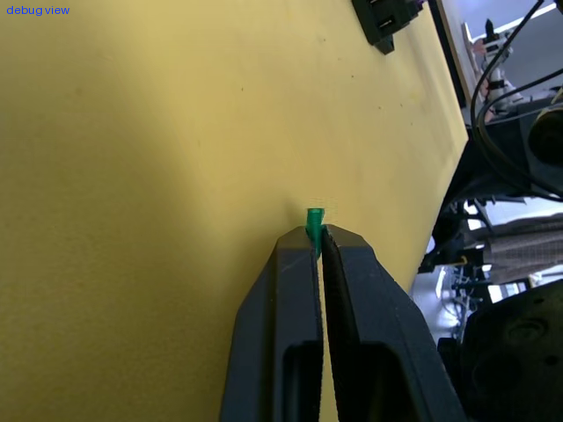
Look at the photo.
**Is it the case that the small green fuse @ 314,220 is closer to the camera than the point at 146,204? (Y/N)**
N

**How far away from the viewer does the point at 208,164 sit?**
3.7 inches

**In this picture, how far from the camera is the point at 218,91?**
4.1 inches

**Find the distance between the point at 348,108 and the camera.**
7.1 inches

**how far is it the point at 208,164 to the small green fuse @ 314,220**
1.3 inches

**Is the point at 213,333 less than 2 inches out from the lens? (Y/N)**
N

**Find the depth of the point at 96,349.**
2.4 inches

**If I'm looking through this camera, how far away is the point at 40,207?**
2.4 inches

